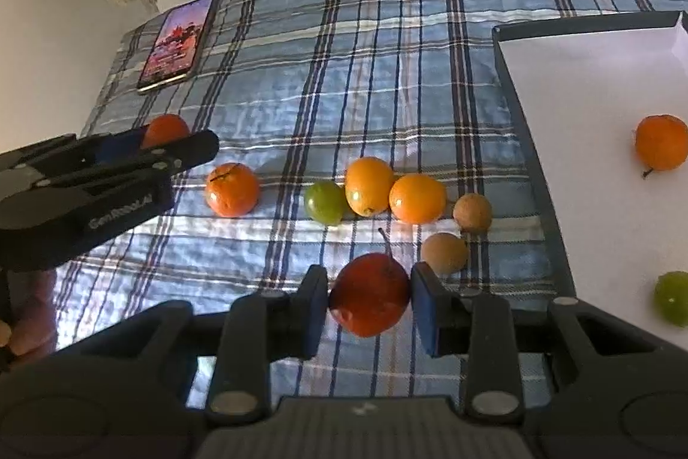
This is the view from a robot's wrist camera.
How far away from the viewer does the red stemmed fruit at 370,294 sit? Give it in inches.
5.0 inches from the camera.
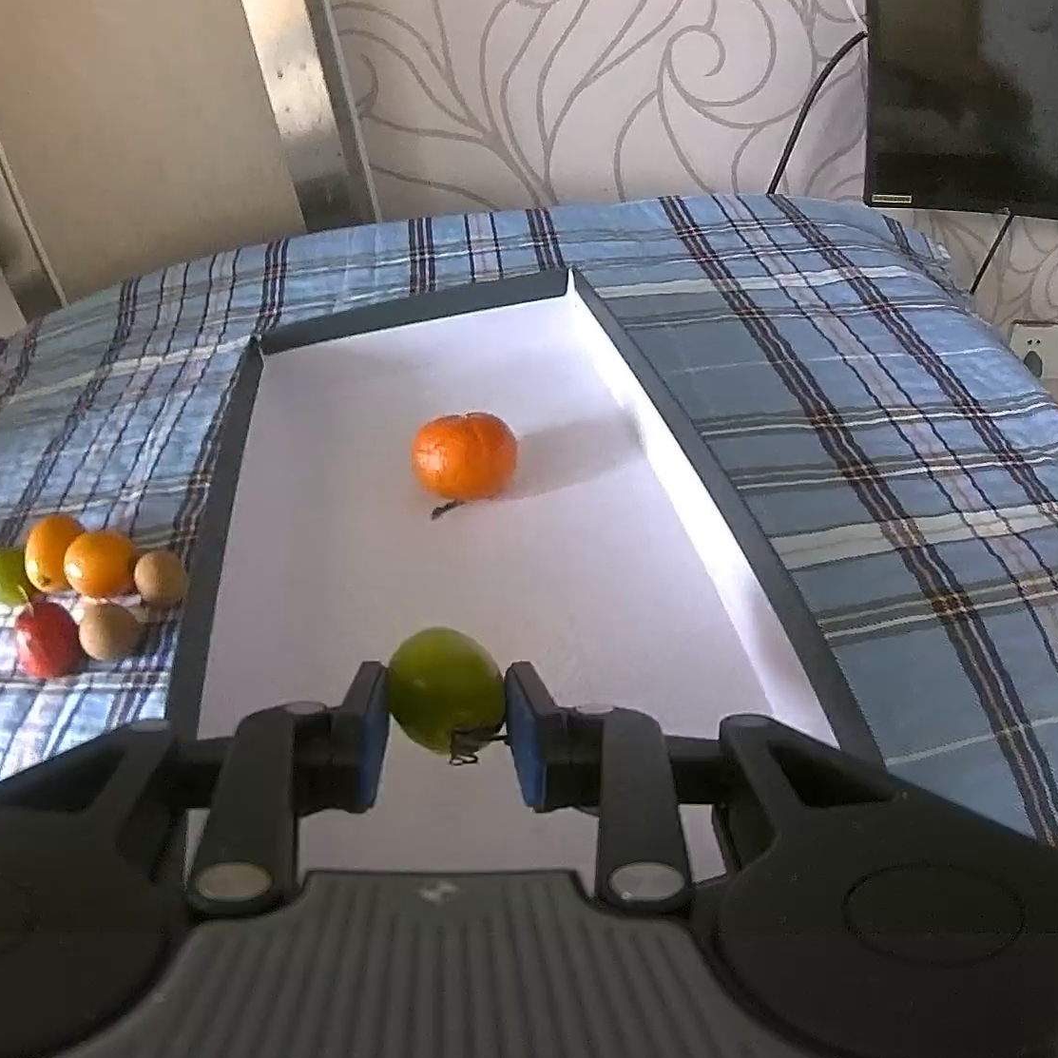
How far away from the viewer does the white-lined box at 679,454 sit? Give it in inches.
9.7 inches from the camera.
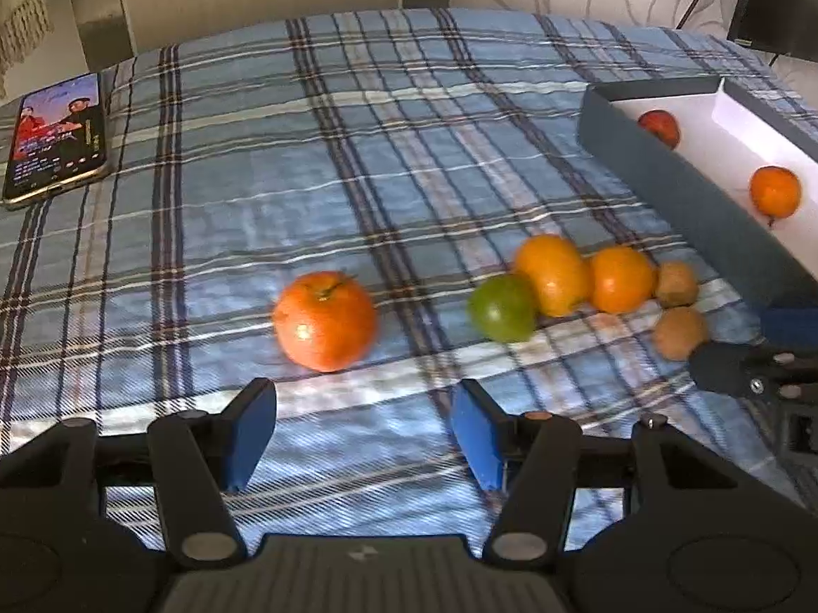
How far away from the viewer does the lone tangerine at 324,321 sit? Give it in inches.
7.5 inches from the camera.
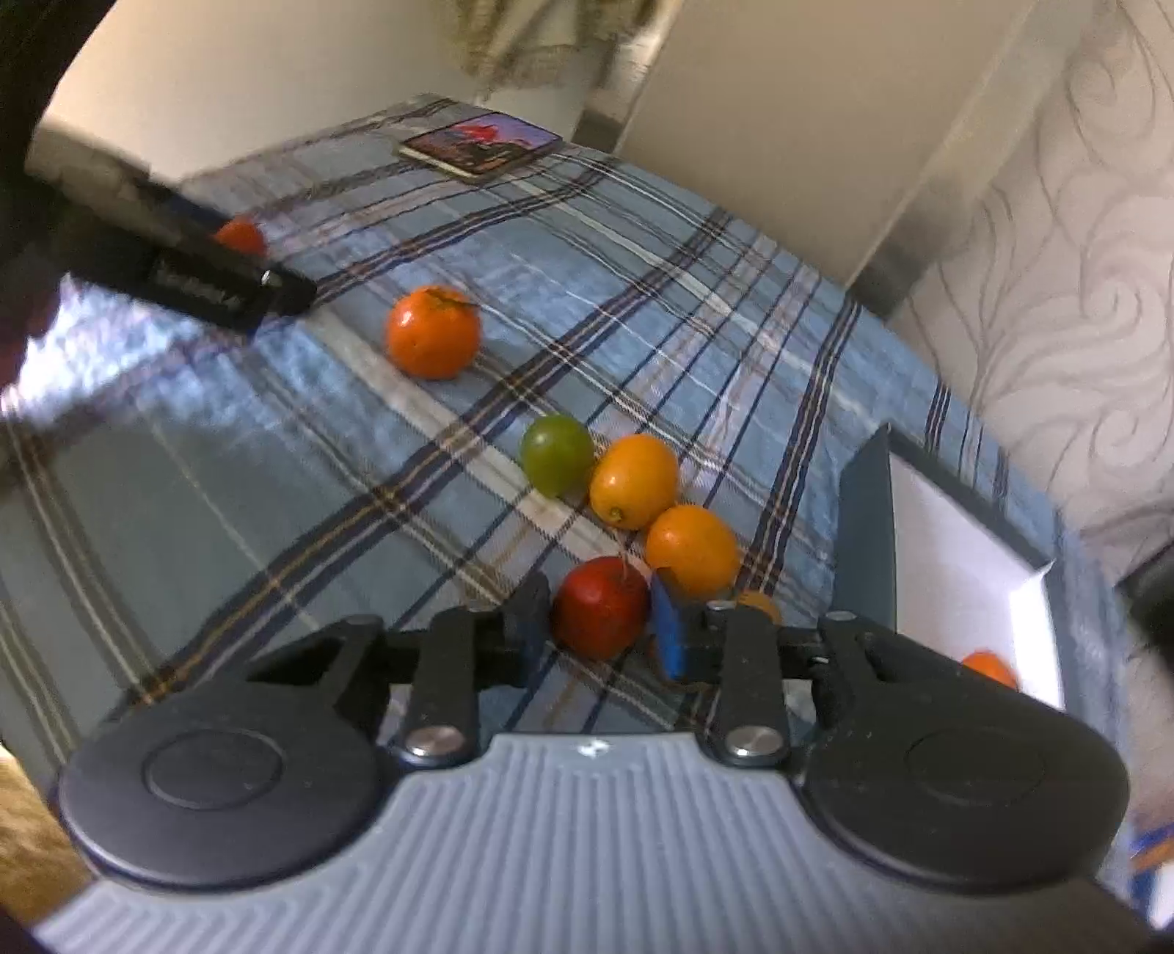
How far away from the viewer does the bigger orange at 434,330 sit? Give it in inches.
7.9 inches from the camera.
